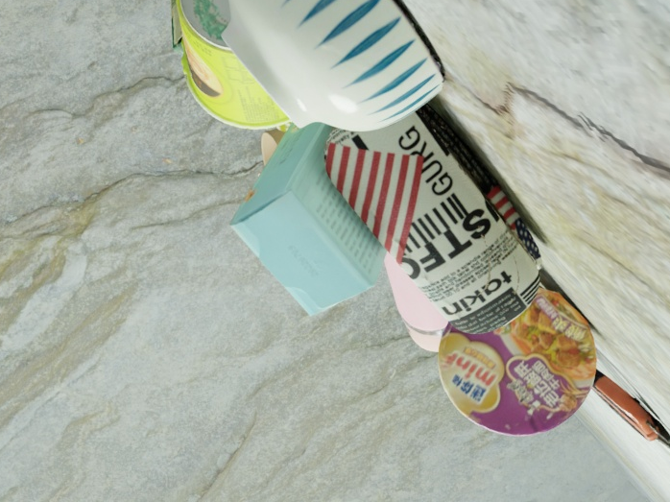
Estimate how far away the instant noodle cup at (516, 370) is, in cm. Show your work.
Endpoints: (450, 400), (593, 337)
Real size ≈ 11.9 cm
Size in pixels = √((593 - 450)² + (400 - 337)²) = 156 px
Focal length ≈ 880 px
Distance = focal length · real size / size in pixels = 880 · 11.9 / 156 = 67.1 cm
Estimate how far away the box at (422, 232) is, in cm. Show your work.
Endpoints: (333, 129), (496, 329)
Real size ≈ 15.1 cm
Size in pixels = √((496 - 333)² + (329 - 129)²) = 258 px
Distance = focal length · real size / size in pixels = 880 · 15.1 / 258 = 51.5 cm
